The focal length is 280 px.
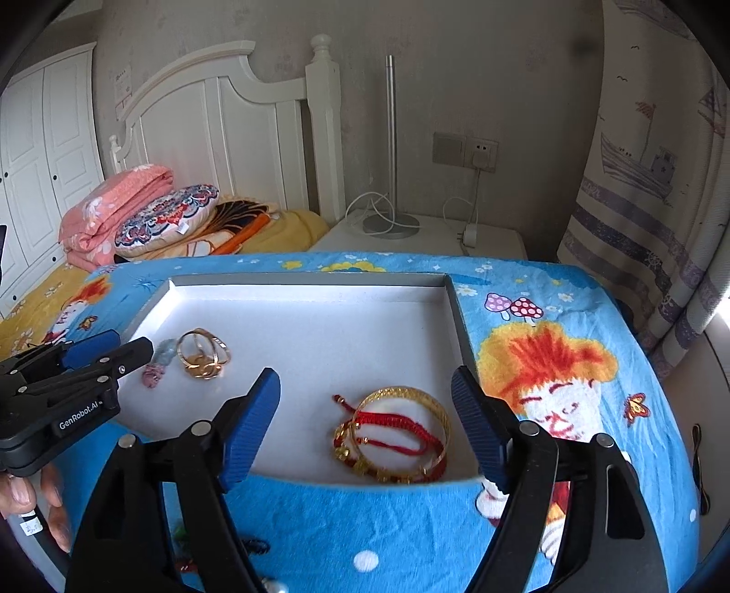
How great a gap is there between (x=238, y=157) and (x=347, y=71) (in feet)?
1.539

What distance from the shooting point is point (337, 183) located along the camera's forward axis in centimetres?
76.3

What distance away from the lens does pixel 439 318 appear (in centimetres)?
22.8

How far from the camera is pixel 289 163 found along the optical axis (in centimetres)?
77.5

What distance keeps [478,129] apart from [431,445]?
73.2 centimetres

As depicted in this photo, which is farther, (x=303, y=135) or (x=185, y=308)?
(x=303, y=135)

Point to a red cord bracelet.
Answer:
(393, 431)

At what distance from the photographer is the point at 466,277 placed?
0.284 m

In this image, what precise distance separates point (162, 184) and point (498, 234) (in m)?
1.289

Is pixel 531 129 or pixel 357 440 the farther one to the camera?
pixel 531 129

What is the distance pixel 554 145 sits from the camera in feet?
1.736

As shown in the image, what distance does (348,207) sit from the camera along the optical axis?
83.5 cm

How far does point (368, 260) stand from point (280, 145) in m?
0.668

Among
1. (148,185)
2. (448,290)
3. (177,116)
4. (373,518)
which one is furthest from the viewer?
(148,185)

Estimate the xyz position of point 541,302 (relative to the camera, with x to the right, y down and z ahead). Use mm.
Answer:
(180, 1, 251)

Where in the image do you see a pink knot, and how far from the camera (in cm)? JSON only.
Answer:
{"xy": [158, 369], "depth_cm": 17.9}

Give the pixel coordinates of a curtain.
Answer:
[648,228]

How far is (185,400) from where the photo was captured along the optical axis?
170 millimetres

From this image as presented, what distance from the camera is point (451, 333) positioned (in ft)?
0.682

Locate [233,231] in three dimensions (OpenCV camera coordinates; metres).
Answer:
(-0.367, -0.194, 0.695)
